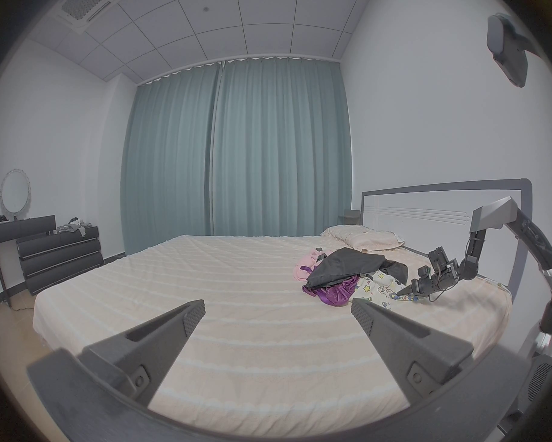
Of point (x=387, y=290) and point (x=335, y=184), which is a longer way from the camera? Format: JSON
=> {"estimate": "point (x=335, y=184)"}
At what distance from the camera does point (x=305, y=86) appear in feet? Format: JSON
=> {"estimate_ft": 5.5}
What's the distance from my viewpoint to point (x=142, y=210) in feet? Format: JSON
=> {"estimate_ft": 5.8}
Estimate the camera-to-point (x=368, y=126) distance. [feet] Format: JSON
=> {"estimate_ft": 4.4}
